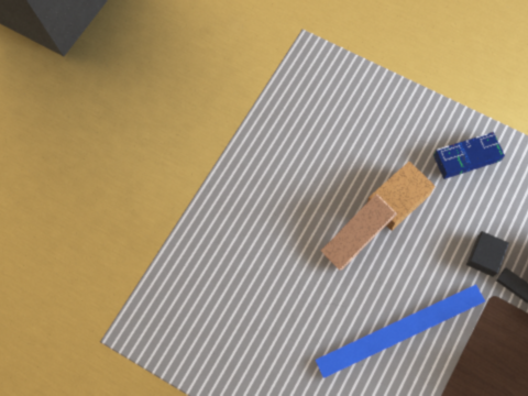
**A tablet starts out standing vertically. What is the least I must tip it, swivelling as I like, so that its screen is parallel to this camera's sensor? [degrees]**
70°

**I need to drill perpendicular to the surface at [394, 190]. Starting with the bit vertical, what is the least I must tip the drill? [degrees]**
0°

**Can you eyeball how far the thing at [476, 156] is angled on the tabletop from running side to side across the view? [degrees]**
17°

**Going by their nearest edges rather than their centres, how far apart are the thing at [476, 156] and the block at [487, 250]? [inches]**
4.0 inches

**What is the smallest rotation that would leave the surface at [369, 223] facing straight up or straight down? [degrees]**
22°

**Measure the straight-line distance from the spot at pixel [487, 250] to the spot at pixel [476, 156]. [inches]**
5.9 inches

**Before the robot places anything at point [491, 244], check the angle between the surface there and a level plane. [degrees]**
0°

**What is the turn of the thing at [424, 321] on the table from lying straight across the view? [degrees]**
23°

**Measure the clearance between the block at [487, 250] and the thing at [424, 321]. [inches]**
0.9 inches

